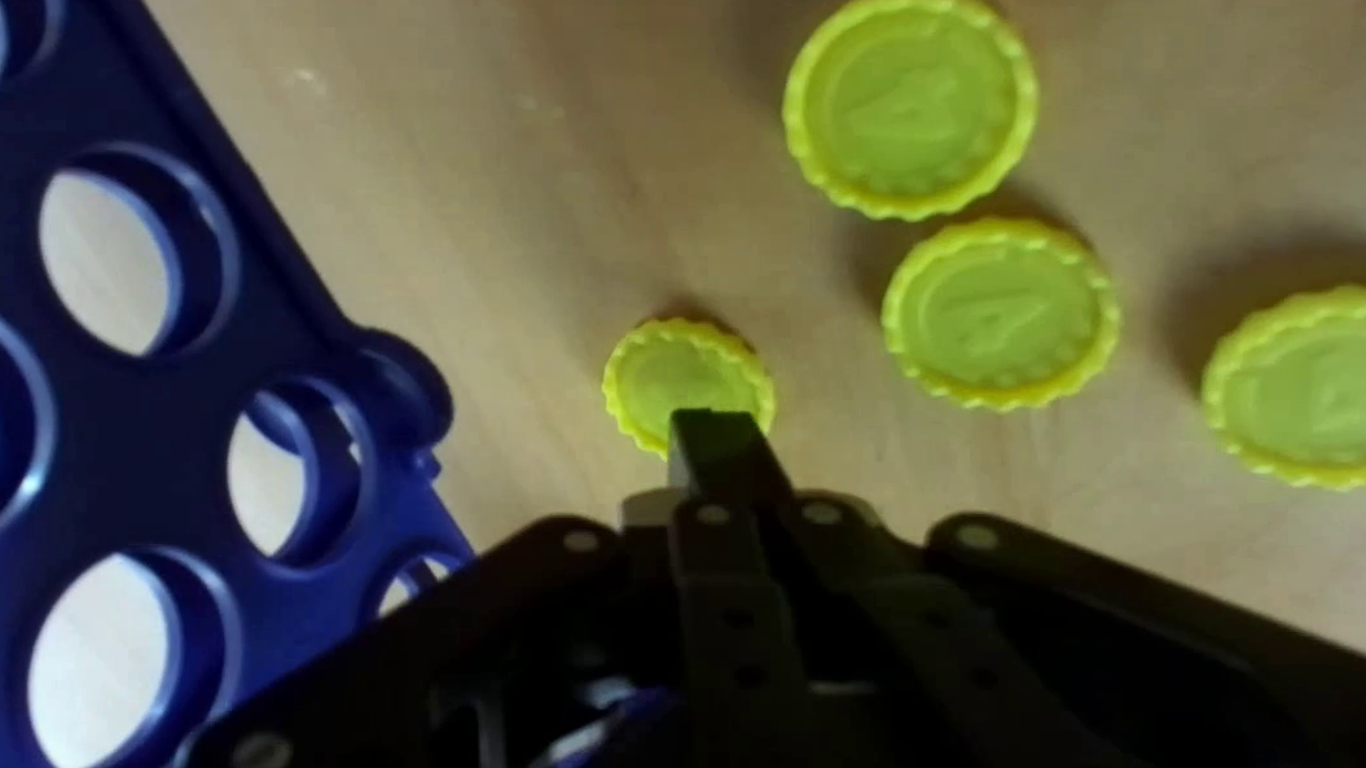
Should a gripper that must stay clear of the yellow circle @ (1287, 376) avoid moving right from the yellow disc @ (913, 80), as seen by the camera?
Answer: yes
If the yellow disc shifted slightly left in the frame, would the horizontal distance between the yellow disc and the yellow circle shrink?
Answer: no
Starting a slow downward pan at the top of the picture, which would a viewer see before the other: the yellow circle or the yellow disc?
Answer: the yellow disc
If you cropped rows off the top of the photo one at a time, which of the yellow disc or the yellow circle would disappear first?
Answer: the yellow disc
